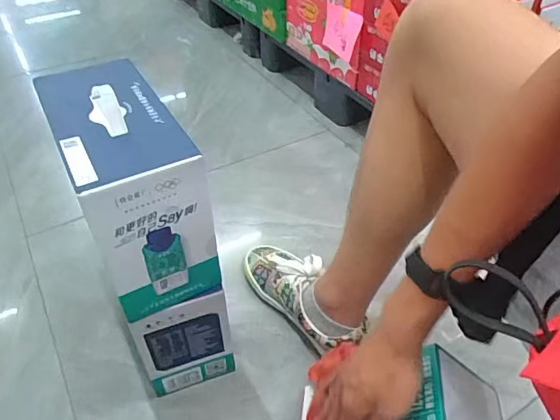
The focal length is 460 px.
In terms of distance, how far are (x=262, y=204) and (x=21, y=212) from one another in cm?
53.8

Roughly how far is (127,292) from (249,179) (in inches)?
23.25

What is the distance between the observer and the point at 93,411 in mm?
694

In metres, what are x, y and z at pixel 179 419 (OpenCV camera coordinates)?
(-0.150, 0.312, 0.690)

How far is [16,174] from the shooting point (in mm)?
1148

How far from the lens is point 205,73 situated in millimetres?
1478

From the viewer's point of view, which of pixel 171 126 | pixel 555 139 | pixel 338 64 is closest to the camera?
pixel 555 139

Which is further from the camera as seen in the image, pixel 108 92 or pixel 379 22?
pixel 379 22

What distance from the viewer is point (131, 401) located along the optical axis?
0.710 m

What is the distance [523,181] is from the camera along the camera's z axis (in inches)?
15.46

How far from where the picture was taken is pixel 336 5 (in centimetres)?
107.1

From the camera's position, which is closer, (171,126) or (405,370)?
(405,370)

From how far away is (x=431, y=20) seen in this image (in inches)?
19.18

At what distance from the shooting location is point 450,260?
40.4 centimetres

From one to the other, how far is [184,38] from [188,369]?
1.581 metres

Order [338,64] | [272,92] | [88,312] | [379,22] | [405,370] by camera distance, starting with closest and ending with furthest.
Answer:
[405,370] → [88,312] → [379,22] → [338,64] → [272,92]

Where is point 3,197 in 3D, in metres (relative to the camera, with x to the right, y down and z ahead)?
(-0.670, -0.030, 1.121)

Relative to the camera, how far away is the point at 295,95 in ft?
4.413

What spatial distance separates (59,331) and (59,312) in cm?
3.9

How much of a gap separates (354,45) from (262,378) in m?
0.746

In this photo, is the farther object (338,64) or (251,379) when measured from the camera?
(338,64)

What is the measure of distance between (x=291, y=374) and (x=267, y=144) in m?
0.633

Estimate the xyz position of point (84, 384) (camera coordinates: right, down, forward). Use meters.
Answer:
(-0.306, 0.274, 0.726)
